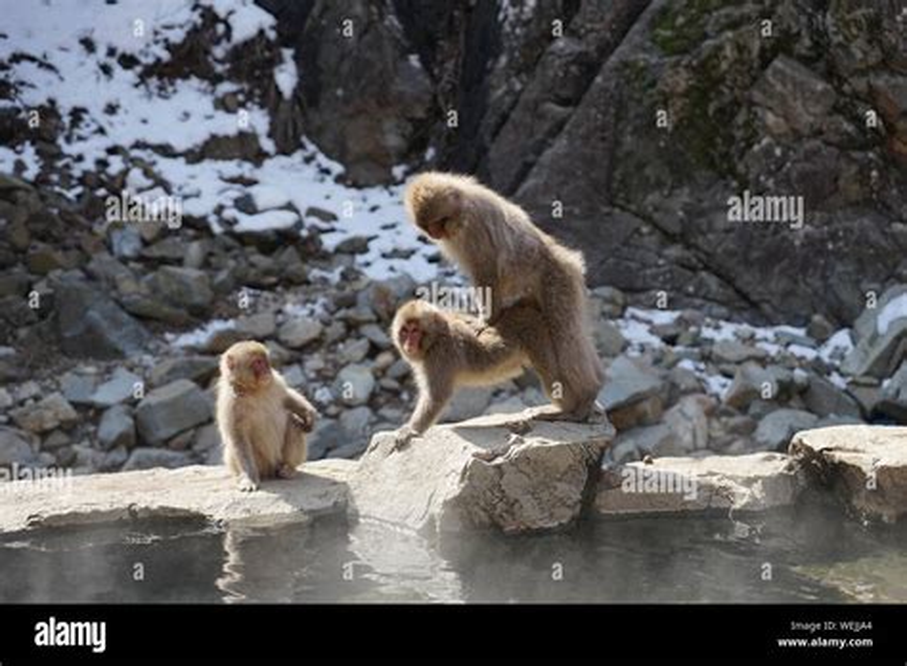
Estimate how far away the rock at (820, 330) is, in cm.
1107.8
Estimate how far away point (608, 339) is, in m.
10.648
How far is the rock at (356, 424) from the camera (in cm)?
995.3
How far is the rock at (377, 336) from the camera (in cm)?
1082.8
